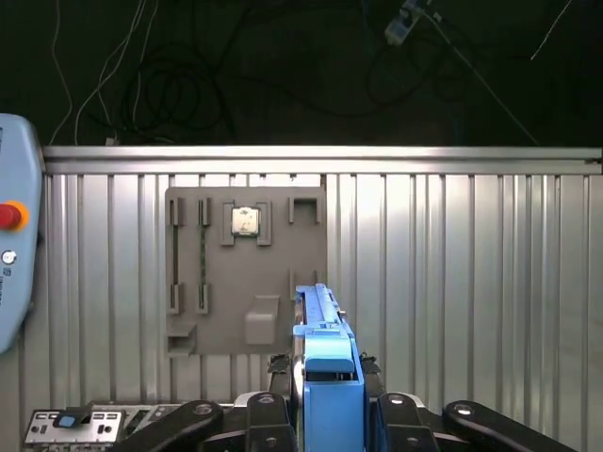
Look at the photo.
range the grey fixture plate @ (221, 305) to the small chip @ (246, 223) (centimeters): 11.1
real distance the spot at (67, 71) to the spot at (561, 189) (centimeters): 150.5
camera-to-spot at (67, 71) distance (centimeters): 129.5
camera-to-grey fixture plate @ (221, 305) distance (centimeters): 47.9
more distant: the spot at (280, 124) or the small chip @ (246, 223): spot at (280, 124)
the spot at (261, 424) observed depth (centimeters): 9.9
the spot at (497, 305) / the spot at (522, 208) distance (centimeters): 13.4
